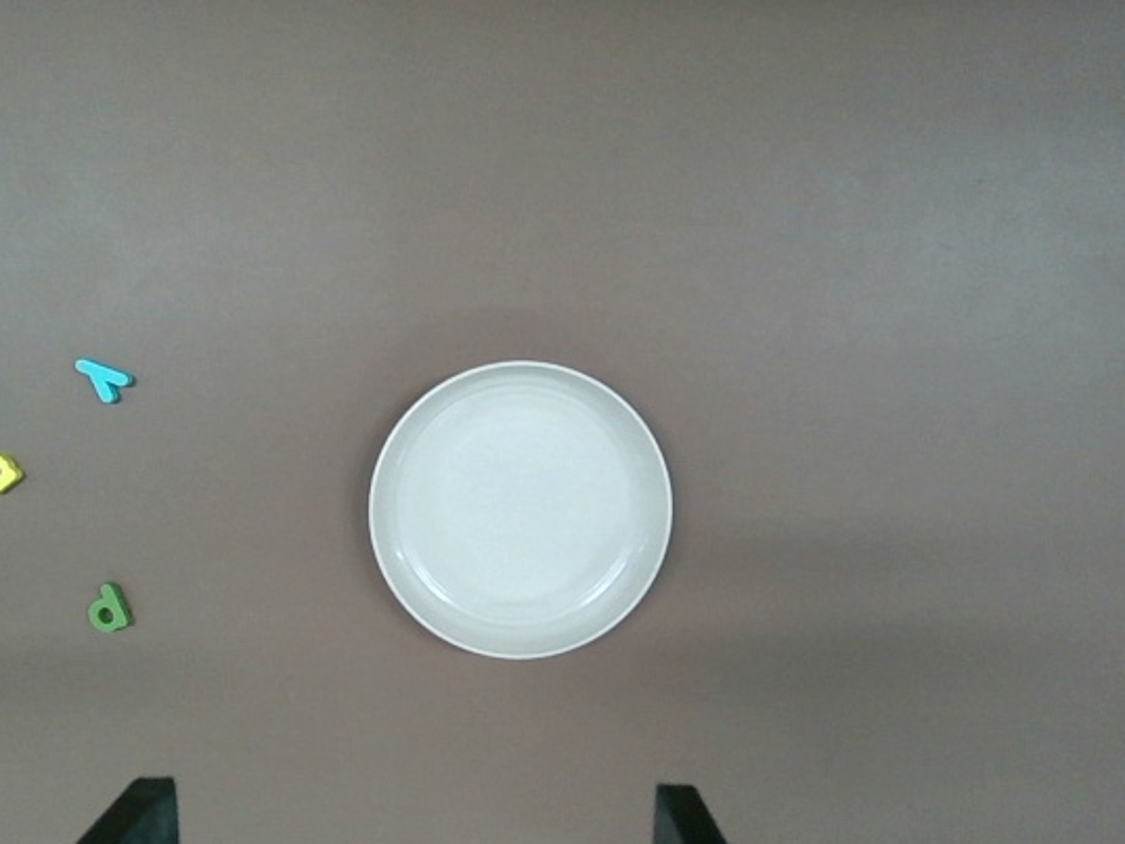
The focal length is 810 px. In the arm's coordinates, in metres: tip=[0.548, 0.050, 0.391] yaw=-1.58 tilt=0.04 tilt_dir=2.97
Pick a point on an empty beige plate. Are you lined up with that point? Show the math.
Empty beige plate: pixel (520, 509)
Where the gripper would land: (458, 507)
Offset right in the picture: about 0.042 m
Offset up in the picture: about -0.003 m
Picture right, in the arm's axes = (cos(yaw), sin(yaw)) = (cos(-1.58), sin(-1.58)) = (-0.009, -1.000)
Picture up, in the arm's axes = (-sin(yaw), cos(yaw)) = (1.000, -0.009)
Move = offset right * picture right + offset up * picture up = 0.042 * (-0.009, -1.000) + (-0.003) * (1.000, -0.009) = (-0.003, -0.042) m
New position = tip + move = (0.548, 0.050) + (-0.003, -0.042) = (0.545, 0.008) m
Distance to move = sqrt((-0.003)^2 + (-0.042)^2) = 0.042 m
Lined up (within 0.02 m)? 0.042 >= 0.02, so no
